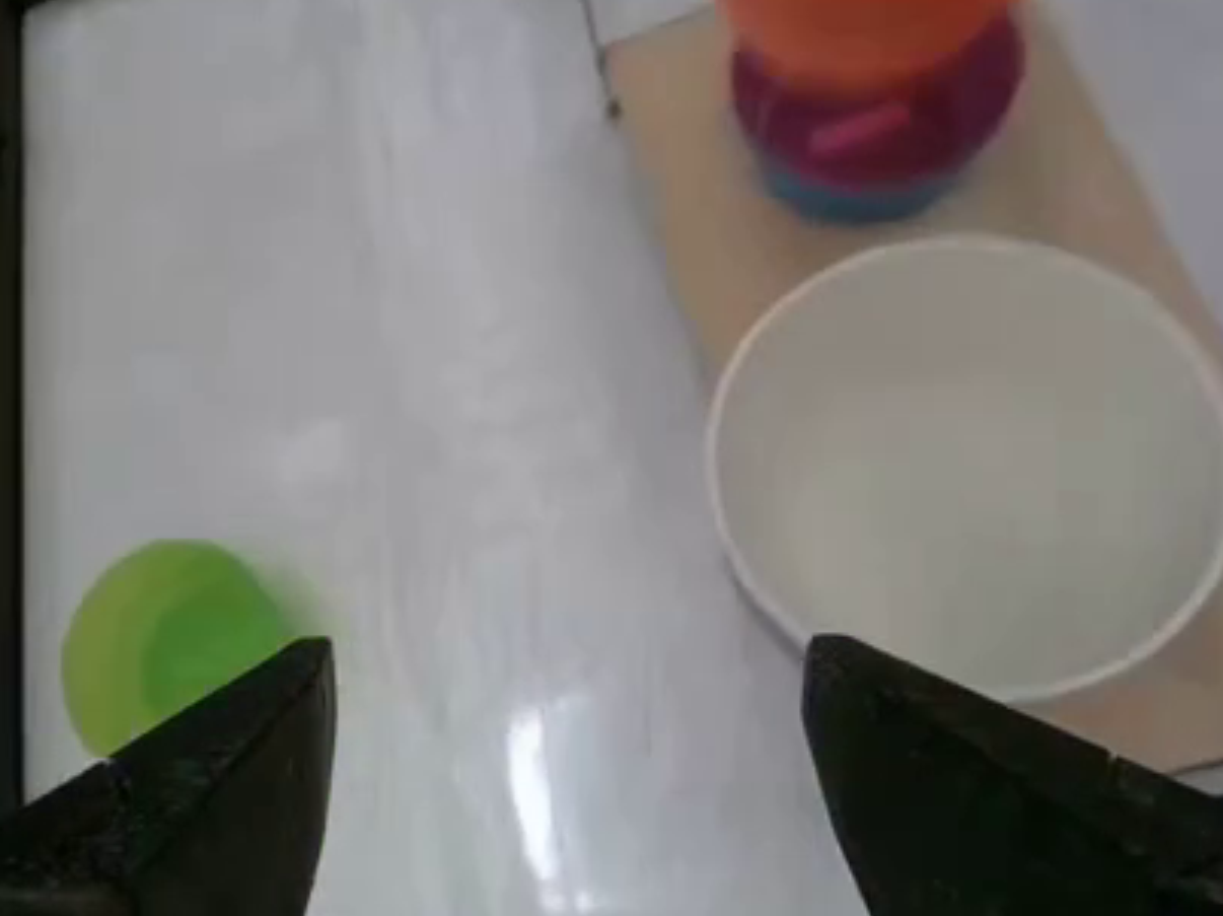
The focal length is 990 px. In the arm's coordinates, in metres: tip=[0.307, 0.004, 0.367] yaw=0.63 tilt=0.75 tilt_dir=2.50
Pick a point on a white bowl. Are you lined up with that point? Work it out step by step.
White bowl: at (981, 461)
Spot straight below the gripper: (727, 828)
Error right in the picture ≈ 0.103 m
Error up in the picture ≈ 0.116 m
Picture right, in the arm's axes = (cos(yaw), sin(yaw)) = (cos(0.63), sin(0.63)) = (0.808, 0.589)
Picture up, in the arm's axes = (-sin(yaw), cos(yaw)) = (-0.589, 0.808)
Move = error right × picture right + error up × picture up = 0.103 × (0.808, 0.589) + 0.116 × (-0.589, 0.808) = (0.015, 0.154) m
New position = tip + move = (0.307, 0.004) + (0.015, 0.154) = (0.322, 0.158) m
Distance to move = √(0.015² + 0.154²) = 0.155 m
Lined up (within 0.02 m)? 0.155 ≥ 0.02, so no
